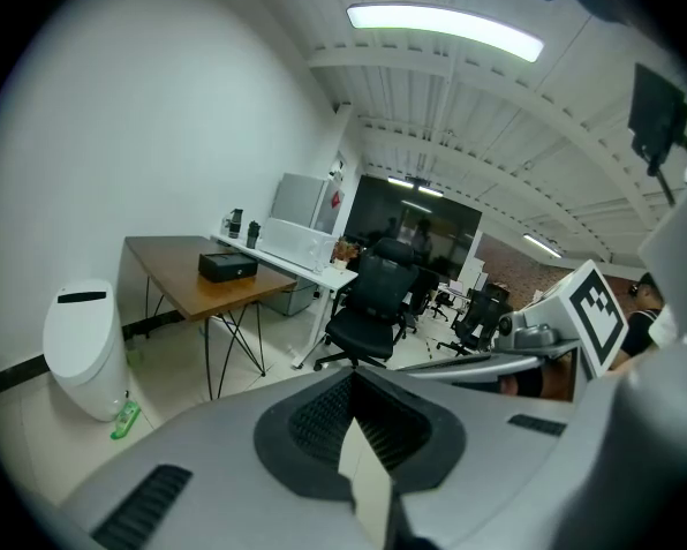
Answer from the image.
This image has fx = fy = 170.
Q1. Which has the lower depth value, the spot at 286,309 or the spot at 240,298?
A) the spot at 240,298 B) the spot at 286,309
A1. A) the spot at 240,298

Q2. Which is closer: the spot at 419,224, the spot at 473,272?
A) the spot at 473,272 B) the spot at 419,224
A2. B) the spot at 419,224

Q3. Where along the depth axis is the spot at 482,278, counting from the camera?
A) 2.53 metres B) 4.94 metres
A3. B) 4.94 metres

